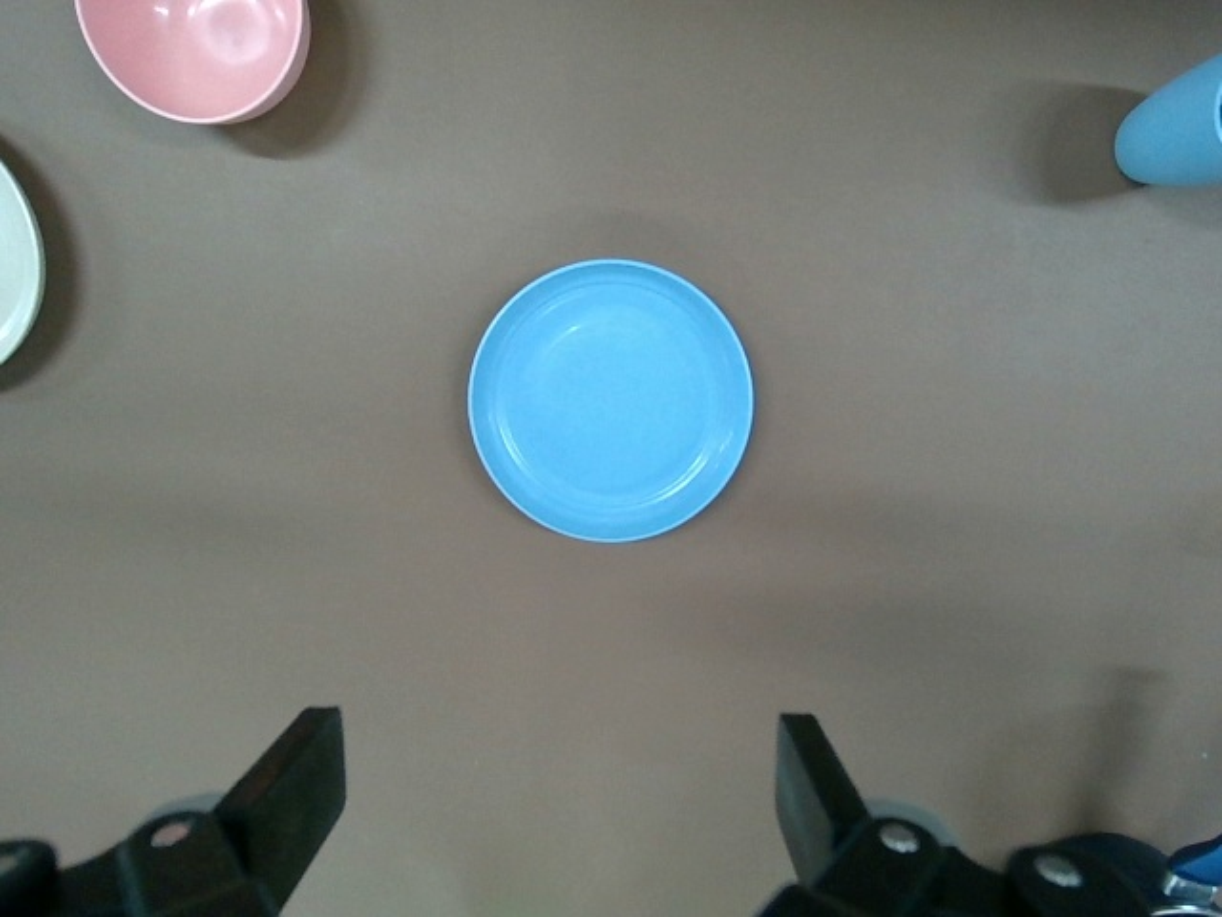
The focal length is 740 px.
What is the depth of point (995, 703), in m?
0.580
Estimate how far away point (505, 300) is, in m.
0.523
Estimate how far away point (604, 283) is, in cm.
51.2
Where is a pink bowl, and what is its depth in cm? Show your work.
Position in the image: (201, 62)
Edge pixels: (98, 62), (304, 62)
Size in the image = 304 - 98 = 206 px
Physical size ~ 12.4 cm
Depth = focal length * physical size / size in the image = 740 * 12.4 / 206 = 44.5 cm
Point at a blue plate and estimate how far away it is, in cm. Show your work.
Position in the image: (608, 400)
Edge pixels: (468, 401), (751, 401)
Size in the image = 751 - 468 = 283 px
Physical size ~ 19.9 cm
Depth = focal length * physical size / size in the image = 740 * 19.9 / 283 = 52.0 cm
